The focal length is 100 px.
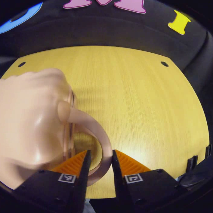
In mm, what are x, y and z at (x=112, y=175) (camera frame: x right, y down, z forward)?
(16, 185, 173)

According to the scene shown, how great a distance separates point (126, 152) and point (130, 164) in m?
0.143

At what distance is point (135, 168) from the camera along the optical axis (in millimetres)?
73

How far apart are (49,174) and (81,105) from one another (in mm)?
225

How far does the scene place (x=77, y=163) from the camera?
0.080 m

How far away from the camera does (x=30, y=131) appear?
0.082 meters

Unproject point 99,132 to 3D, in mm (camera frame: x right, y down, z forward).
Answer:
(-9, 40, 125)

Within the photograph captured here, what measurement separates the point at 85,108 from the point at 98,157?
14.9 centimetres

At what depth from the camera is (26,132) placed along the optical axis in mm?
80

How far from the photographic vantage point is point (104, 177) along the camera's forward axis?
0.168 metres

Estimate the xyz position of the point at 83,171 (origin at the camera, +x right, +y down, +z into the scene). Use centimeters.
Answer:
(-2.0, 6.7, 6.7)

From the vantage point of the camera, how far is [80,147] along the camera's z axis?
0.204 meters

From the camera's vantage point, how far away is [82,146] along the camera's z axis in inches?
8.14

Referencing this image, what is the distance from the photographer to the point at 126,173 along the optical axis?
0.065m

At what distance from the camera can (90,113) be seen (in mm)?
255
